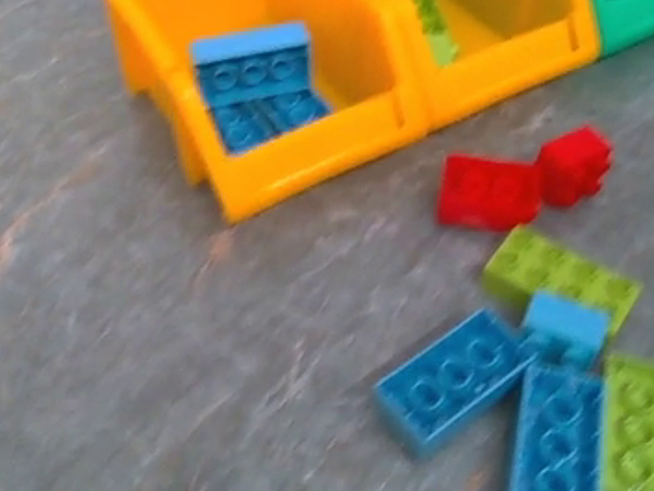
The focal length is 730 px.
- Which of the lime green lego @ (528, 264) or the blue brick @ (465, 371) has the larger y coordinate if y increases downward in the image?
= the blue brick
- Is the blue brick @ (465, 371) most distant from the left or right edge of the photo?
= left
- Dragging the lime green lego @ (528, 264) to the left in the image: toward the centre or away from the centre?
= toward the centre
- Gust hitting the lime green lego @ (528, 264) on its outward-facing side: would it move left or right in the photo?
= left
